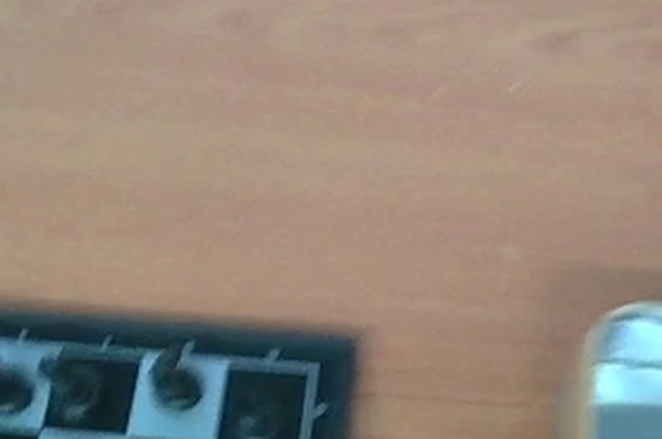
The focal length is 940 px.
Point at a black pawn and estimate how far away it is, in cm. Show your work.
Pixel: (178, 387)
Opposite edges: (167, 348), (182, 408)
Size in the image = sqrt((182 - 167)^2 + (408 - 348)^2) = 62 px
True size ≈ 2.3 cm
Depth = focal length * true size / size in the image = 940 * 2.3 / 62 = 34.9 cm
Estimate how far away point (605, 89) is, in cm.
42.1
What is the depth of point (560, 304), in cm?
37.7
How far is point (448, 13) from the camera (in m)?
0.439
